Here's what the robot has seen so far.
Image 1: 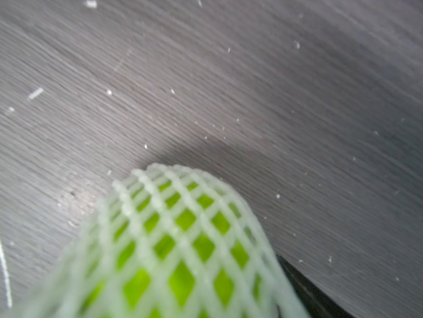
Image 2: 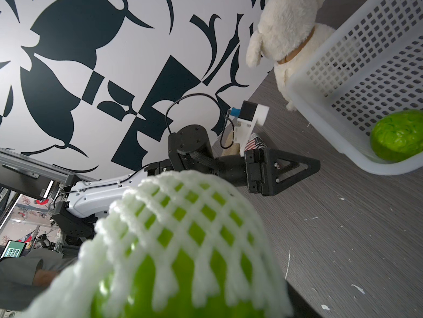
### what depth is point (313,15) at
Approximately 15.4 inches.

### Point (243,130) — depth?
Approximately 13.3 inches.

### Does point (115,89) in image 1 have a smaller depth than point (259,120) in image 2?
Yes.

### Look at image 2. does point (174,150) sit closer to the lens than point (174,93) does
Yes.

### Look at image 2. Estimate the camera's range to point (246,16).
Approximately 22.8 inches.

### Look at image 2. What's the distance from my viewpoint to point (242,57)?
Approximately 25.3 inches.

